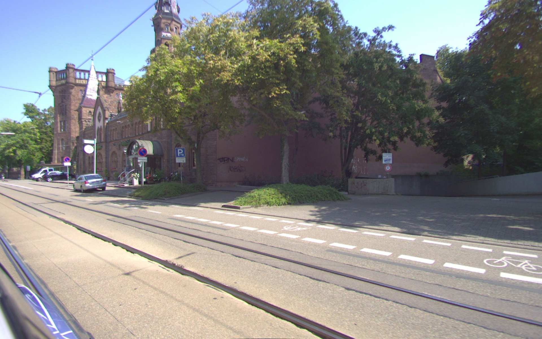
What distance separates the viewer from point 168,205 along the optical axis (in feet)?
47.5

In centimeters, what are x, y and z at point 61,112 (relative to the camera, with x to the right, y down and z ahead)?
(-4412, -1170, 6049)

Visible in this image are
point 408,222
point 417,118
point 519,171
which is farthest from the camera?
point 519,171

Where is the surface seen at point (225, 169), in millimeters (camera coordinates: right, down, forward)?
(-3573, 104, 24513)

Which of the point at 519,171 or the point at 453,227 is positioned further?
the point at 519,171

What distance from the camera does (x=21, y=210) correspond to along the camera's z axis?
12.0 m

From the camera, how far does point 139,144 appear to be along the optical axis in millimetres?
26938

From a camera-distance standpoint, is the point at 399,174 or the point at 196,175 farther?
the point at 399,174

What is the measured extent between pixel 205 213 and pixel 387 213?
6.77 metres

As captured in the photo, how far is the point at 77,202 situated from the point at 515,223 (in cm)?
1879

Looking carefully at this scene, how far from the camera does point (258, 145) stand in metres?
25.6

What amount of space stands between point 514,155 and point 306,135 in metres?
15.3

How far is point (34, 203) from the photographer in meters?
15.2

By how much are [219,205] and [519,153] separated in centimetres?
2597

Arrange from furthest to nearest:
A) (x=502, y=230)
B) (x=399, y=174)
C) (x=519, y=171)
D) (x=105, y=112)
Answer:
(x=105, y=112)
(x=399, y=174)
(x=519, y=171)
(x=502, y=230)

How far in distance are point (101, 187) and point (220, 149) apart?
10.4 metres

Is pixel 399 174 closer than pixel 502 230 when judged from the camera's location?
No

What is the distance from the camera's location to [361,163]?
2994 centimetres

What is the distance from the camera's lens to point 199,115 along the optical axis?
64.6ft

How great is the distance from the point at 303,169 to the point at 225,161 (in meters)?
7.72

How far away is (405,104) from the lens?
1691cm

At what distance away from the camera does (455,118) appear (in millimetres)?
21782

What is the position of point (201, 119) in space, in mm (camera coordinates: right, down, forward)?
(-3960, -2900, 17233)
